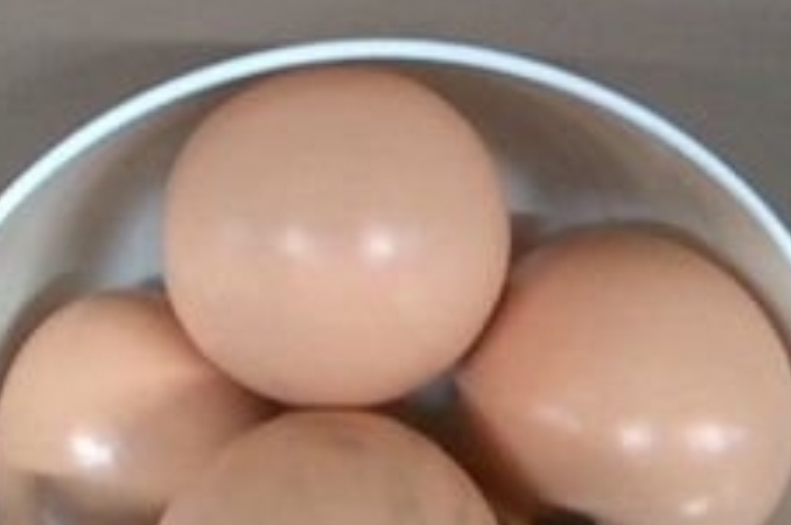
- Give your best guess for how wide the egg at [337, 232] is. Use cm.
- 4.0 cm
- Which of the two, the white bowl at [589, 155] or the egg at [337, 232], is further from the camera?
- the white bowl
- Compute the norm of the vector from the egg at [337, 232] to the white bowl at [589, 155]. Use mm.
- 47 mm
